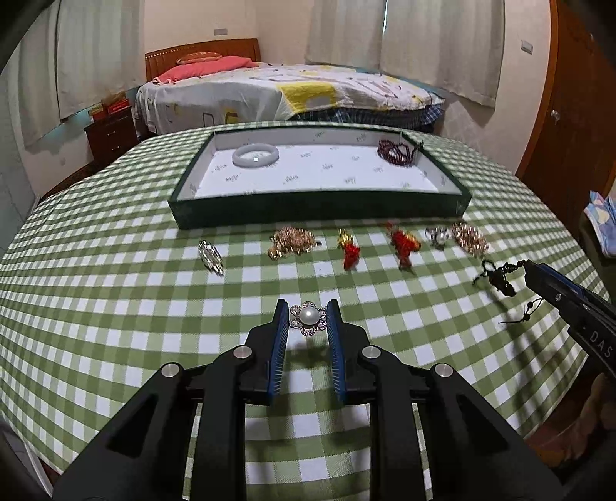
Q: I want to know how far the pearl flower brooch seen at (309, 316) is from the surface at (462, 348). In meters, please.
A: Somewhere around 0.123 m.
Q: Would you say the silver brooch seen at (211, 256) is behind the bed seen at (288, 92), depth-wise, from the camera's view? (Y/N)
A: N.
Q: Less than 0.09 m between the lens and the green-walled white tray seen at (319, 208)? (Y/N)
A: N.
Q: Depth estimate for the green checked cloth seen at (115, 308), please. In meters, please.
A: That's 0.148 m.
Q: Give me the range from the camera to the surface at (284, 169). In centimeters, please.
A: The surface at (284, 169) sits about 30.7 cm away.
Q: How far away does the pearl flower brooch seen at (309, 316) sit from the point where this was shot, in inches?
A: Somewhere near 4.9 in.
